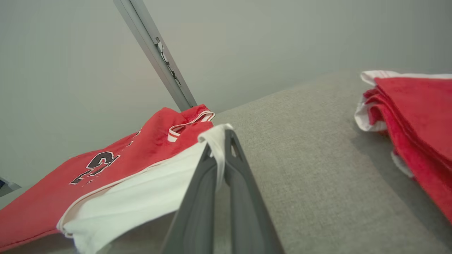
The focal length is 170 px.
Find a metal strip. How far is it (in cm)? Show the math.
Location: (155, 53)
Edges: (147, 57), (166, 45)
Apparent size = sqrt((166 - 147)^2 + (57 - 45)^2) = 22 px
Actual size: about 6.8 cm
Depth = focal length * actual size / apparent size = 170 * 6.8 / 22 = 52.5 cm
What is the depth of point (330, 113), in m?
0.210
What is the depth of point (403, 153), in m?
0.109
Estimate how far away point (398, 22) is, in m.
0.479
